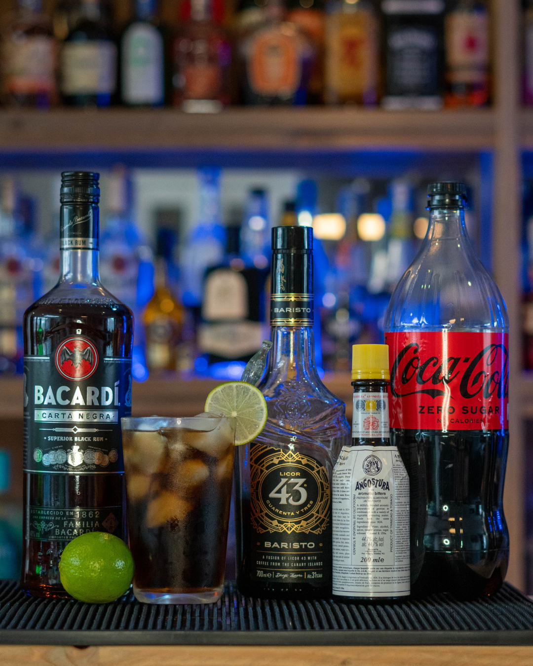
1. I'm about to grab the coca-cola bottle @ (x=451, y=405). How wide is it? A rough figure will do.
87 mm
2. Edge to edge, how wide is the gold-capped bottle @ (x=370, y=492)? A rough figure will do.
53 mm
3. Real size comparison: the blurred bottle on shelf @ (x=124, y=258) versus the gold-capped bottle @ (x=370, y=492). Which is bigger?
the blurred bottle on shelf
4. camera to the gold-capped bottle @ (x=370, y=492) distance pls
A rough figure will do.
879 mm
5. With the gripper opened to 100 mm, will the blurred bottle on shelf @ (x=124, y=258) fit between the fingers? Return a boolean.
true
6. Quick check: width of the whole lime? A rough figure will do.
53 mm
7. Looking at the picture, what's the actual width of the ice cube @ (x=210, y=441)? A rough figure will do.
35 mm
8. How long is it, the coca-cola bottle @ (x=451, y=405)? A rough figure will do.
317 mm
